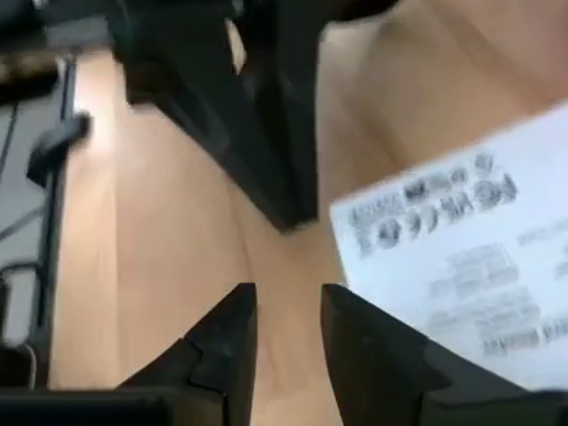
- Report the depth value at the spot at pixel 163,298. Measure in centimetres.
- Roughly 18.7 cm from the viewpoint.
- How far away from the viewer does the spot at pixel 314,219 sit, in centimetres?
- It's about 15.3 cm away.
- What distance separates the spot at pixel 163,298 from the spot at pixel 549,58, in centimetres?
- I get 17.2 cm.
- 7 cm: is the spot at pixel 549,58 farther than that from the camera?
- Yes.
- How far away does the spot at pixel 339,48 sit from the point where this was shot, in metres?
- Roughly 0.221 m from the viewpoint.
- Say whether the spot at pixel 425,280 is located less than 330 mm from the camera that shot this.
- Yes.
